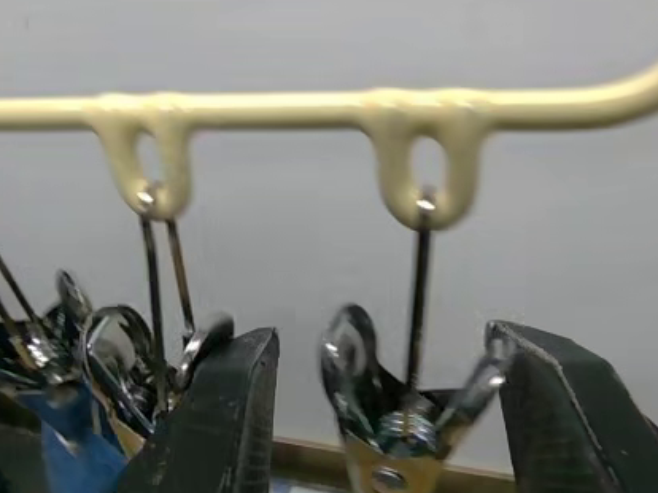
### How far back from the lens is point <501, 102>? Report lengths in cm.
13.5 cm

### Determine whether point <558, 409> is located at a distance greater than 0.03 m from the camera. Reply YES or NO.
YES

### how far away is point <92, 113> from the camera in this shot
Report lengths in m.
0.156 m

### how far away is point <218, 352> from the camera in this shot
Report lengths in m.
0.090 m

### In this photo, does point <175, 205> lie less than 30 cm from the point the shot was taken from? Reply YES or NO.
YES

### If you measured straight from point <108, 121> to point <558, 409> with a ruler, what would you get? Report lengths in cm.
12.4 cm

